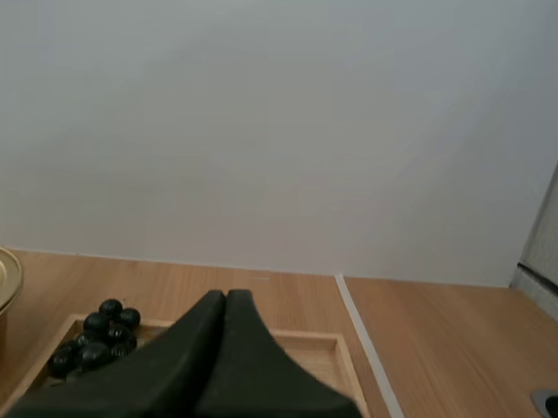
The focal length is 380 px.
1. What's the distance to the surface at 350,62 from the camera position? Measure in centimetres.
42.4
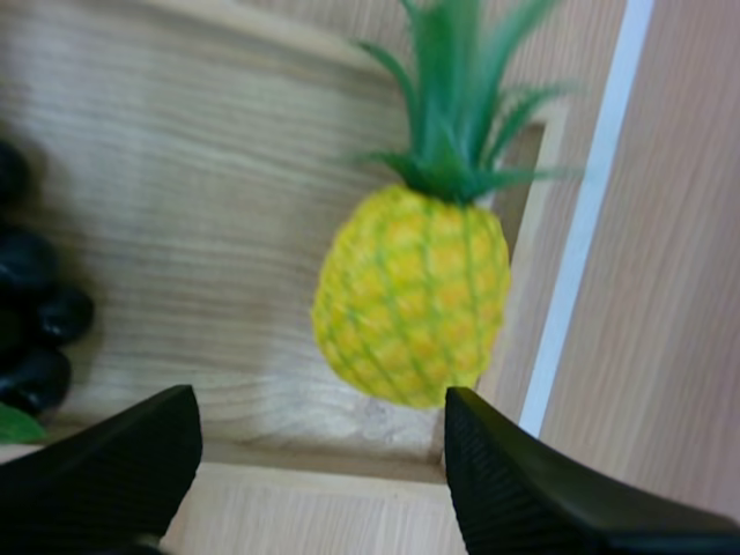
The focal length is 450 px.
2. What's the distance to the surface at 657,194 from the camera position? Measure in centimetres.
20.0
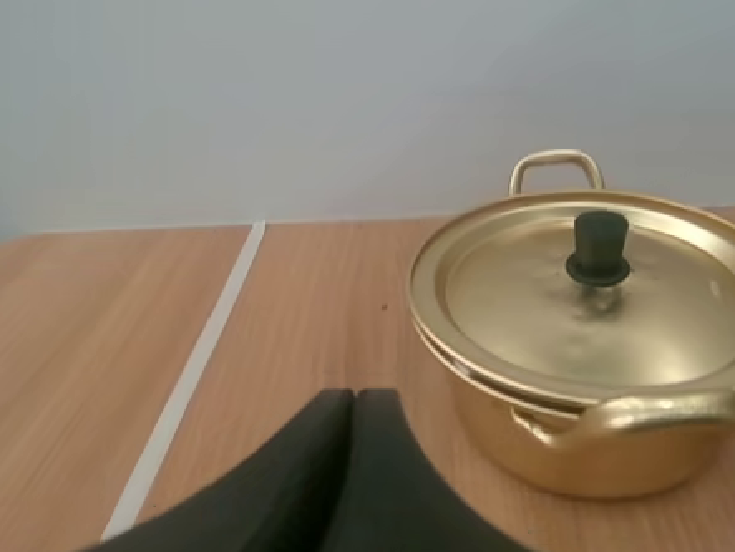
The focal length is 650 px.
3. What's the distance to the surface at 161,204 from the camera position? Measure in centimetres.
52.2
